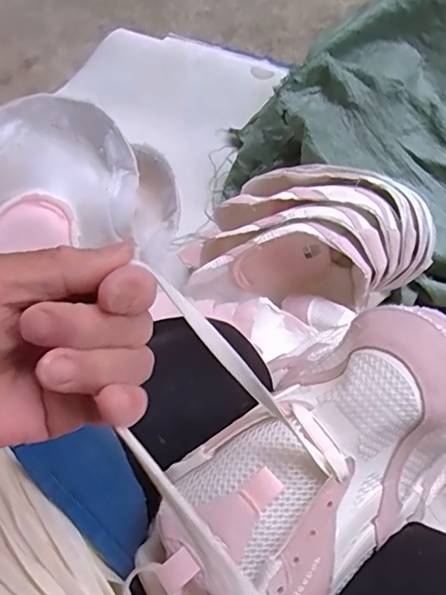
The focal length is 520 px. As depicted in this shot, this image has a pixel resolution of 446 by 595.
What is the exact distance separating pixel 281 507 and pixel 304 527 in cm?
1.6

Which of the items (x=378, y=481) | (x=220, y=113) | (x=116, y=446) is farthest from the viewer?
(x=220, y=113)

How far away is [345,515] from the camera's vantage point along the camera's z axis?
289mm

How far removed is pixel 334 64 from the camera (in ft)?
2.66

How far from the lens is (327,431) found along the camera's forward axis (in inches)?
11.42

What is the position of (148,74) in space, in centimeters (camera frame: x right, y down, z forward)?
(-15.5, -46.1, 109.5)

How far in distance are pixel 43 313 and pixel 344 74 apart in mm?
750

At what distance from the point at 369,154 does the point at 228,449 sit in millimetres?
656

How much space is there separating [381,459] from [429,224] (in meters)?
0.47

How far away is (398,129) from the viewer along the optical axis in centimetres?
82.8

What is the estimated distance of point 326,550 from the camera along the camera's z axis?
285 millimetres

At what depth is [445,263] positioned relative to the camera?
0.79m

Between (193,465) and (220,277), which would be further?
(220,277)

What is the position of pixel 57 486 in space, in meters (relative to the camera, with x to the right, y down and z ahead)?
(-0.100, 0.114, 0.315)

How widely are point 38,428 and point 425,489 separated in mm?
266

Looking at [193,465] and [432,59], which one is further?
[432,59]

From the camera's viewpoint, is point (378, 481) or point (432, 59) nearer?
point (378, 481)

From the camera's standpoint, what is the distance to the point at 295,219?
61.1cm

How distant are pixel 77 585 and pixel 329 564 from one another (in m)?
0.14

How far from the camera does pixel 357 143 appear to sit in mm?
824

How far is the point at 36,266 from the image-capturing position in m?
0.19

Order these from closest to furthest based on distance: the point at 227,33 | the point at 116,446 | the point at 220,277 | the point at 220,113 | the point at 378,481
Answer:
the point at 378,481 < the point at 116,446 < the point at 220,277 < the point at 220,113 < the point at 227,33

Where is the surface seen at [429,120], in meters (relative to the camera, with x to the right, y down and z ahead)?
(0.329, -0.281, 0.832)
